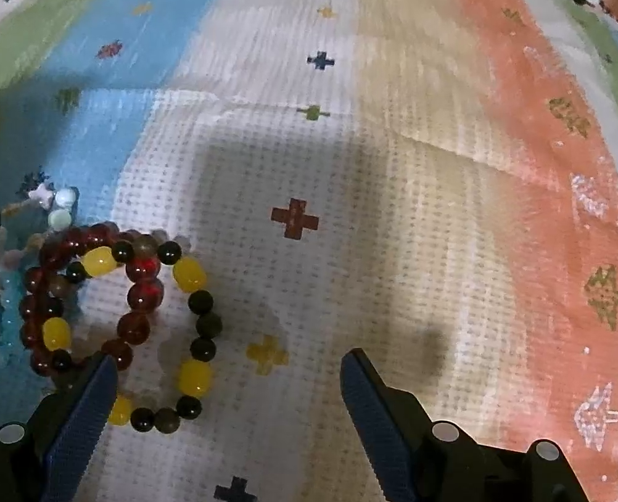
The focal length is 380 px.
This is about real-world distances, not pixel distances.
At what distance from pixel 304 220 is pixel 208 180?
4.7 cm

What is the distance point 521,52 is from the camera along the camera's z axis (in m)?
0.250

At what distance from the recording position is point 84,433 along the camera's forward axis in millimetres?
74

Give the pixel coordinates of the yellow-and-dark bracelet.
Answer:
(197, 318)

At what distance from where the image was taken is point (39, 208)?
5.97 inches

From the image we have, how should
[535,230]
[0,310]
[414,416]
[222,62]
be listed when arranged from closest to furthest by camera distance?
[414,416], [0,310], [535,230], [222,62]

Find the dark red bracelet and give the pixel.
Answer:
(39, 300)

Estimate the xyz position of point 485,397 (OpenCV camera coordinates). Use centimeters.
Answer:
(7.9, 6.1, 14.4)

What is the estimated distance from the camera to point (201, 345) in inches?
5.30

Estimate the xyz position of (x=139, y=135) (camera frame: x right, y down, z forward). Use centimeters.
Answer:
(-8.3, -6.0, 17.2)

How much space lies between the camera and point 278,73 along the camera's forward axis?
0.650ft

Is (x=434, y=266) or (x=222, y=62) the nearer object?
(x=434, y=266)

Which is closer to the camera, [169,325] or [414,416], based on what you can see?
[414,416]

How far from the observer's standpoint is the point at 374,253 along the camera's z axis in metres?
0.160

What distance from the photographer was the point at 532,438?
0.457 feet

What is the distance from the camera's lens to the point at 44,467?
0.054 metres

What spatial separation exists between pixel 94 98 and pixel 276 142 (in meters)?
0.112

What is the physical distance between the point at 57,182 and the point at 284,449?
0.540 feet

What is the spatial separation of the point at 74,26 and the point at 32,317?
23.1cm
